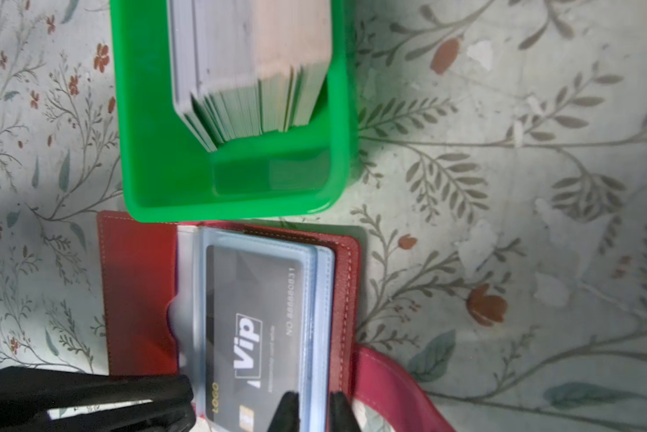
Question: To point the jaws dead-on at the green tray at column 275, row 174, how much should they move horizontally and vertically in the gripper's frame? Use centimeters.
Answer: 1.6 centimeters left, 5.3 centimeters up.

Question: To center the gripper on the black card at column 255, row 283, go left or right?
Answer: Left.

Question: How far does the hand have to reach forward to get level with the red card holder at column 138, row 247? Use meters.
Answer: 0.082 meters.

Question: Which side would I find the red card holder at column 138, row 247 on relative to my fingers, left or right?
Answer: Left.

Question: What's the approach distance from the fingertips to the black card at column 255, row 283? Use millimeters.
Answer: 46 millimeters.

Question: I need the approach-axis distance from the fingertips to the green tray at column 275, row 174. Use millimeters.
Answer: 70 millimeters.

